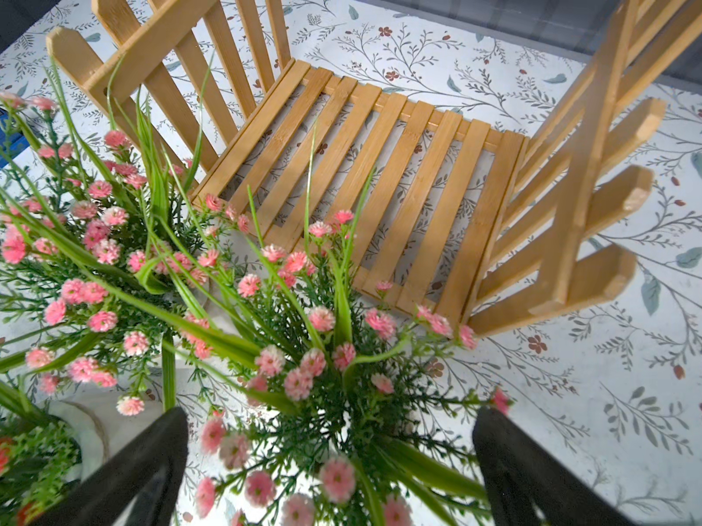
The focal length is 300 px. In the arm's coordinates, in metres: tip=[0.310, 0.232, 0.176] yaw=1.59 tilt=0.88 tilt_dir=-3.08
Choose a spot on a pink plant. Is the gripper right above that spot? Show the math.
Pink plant: pixel (338, 470)
Spot straight below the gripper: (342, 422)
Offset right in the image ~ 0.000 m
Offset up in the image ~ -0.010 m
Image right, in the arm's axes = (cos(yaw), sin(yaw)) = (cos(1.59), sin(1.59)) = (-0.019, 1.000)
Image up, in the arm's axes = (-sin(yaw), cos(yaw)) = (-1.000, -0.019)
Move = offset right * image right + offset up * image up = 0.000 * (-0.019, 1.000) + (-0.010) * (-1.000, -0.019) = (0.010, 0.000) m
New position = tip + move = (0.310, 0.232) + (0.010, 0.000) = (0.320, 0.232) m
Length of the move = sqrt(0.010**2 + 0.000**2) = 0.010 m
Lined up (within 0.02 m)? 0.010 < 0.02, so yes
